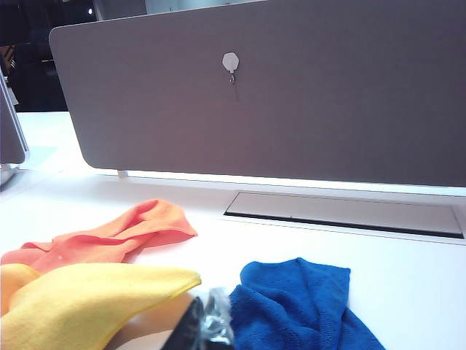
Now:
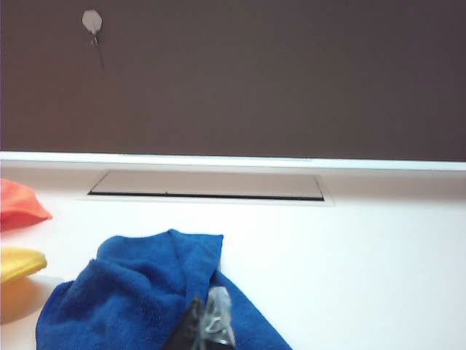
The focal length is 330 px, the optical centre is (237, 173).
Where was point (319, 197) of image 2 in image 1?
[456, 234]
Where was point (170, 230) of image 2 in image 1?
[299, 259]
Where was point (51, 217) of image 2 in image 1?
[197, 235]
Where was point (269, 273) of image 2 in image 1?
[402, 318]
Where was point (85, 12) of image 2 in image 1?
[225, 54]
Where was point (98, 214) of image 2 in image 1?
[233, 234]
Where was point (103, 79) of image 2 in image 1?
[237, 112]
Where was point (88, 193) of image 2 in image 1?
[224, 213]
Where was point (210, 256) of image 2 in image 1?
[340, 292]
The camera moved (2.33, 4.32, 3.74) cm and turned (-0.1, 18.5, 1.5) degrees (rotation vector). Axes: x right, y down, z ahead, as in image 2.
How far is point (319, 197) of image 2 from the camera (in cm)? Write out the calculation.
Match in image 1: (456, 234)
Lens distortion: small
Without the rotation = (456, 234) rotated by (0.1, -18.5, -1.5) degrees = (327, 221)
Shift in y = 221 - 197 = 24 px
Pixels from centre = 221 - 173 = 48 px
Depth = (focal length · move down - pixels from centre · move ahead) / shift = (330 · 4.32 - 48 · 3.74) / 24 = (1425.6 - 179.52) / 24 = 1246.08 / 24 = 51.9 cm
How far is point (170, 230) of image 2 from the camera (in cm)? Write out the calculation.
Match in image 1: (299, 259)
Lens distortion: small
Without the rotation = (299, 259) rotated by (0.1, -18.5, -1.5) degrees = (194, 257)
Shift in y = 257 - 230 = 27 px
Pixels from centre = 257 - 173 = 84 px
Depth = (focal length · move down - pixels from centre · move ahead) / shift = (330 · 4.32 - 84 · 3.74) / 27 = (1425.6 - 314.16) / 27 = 1111.44 / 27 = 41.2 cm
